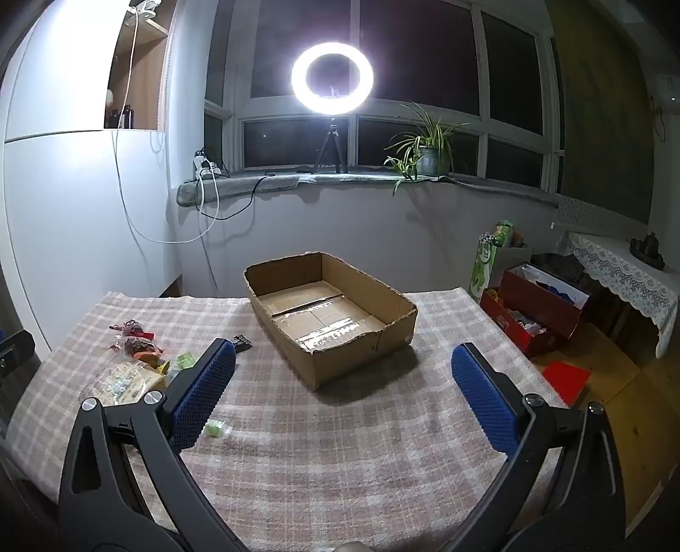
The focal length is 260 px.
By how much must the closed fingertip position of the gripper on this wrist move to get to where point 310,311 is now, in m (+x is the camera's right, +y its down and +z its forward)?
(-0.052, 0.033, 0.290)

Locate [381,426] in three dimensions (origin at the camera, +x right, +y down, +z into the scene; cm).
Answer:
(4.0, 15.8, 22.4)

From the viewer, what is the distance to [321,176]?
750mm

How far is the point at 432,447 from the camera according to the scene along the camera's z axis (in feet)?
0.639

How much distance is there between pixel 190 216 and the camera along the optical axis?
2.484 ft

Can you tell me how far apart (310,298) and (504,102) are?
1890 mm

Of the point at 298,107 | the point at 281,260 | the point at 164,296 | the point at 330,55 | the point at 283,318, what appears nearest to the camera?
the point at 283,318

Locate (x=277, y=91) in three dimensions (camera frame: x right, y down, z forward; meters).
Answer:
(-0.370, -1.016, 1.230)

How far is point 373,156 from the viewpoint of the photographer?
144.0 cm

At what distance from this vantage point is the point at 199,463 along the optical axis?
16.5 cm

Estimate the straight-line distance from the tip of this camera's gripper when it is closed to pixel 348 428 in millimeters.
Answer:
155

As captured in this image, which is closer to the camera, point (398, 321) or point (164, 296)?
point (398, 321)

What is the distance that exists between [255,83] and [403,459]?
1.699 meters

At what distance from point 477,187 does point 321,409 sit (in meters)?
0.853

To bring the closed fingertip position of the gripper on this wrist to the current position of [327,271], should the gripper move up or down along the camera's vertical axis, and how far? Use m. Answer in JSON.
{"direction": "up", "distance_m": 0.031}

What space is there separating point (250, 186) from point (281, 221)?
148 mm

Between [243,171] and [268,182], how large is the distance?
0.801 meters

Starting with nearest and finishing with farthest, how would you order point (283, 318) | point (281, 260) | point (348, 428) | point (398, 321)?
point (348, 428)
point (398, 321)
point (283, 318)
point (281, 260)

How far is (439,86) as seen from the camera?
1.272 m

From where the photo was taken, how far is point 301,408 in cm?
24.8

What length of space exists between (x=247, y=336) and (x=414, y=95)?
1592mm

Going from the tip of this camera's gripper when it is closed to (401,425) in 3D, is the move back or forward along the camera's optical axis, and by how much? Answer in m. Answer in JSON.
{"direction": "forward", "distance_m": 0.095}

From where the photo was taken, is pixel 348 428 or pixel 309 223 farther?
pixel 309 223

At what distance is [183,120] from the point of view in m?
0.713

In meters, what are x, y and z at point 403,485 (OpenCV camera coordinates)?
(0.053, 0.185, 0.161)

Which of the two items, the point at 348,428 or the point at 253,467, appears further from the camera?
the point at 348,428

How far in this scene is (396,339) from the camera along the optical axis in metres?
0.315
